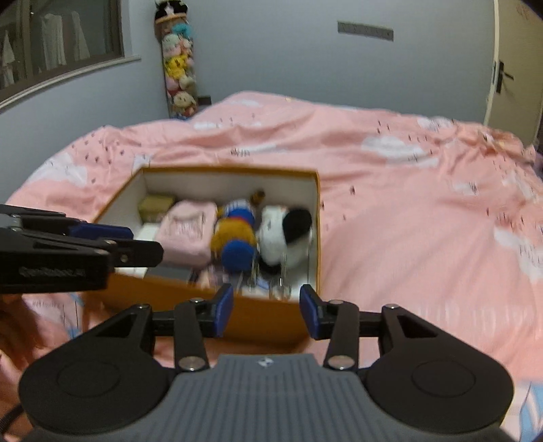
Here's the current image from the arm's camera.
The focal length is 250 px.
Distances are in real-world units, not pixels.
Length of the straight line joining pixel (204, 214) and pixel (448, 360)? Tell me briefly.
Around 0.364 m.
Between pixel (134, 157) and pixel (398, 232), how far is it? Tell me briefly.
Approximately 0.579 m.
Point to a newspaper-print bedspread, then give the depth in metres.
I don't see a newspaper-print bedspread.
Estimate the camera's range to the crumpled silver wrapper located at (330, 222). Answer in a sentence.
This image doesn't seem to have a crumpled silver wrapper in it.
